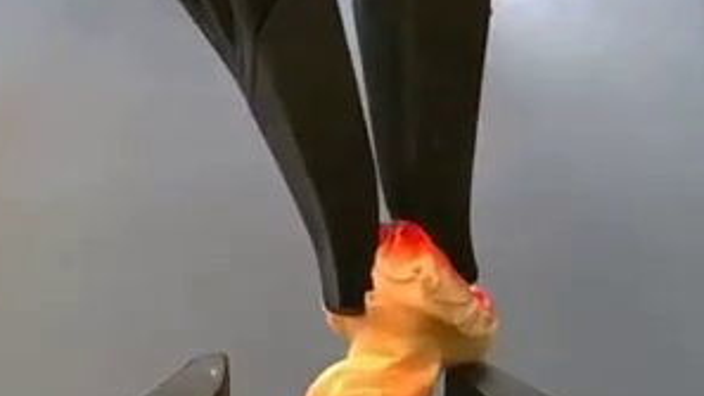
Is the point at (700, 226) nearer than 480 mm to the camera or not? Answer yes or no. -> yes
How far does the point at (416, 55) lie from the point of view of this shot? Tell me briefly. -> Looking through the camera, the point at (416, 55) is about 88 mm away.
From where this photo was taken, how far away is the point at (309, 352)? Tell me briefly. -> The range from the camera to the point at (309, 352) is 256 mm.
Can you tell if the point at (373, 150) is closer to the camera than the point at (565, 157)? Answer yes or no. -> yes
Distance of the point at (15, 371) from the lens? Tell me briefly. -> Seen from the camera, the point at (15, 371) lies at a depth of 245 mm.
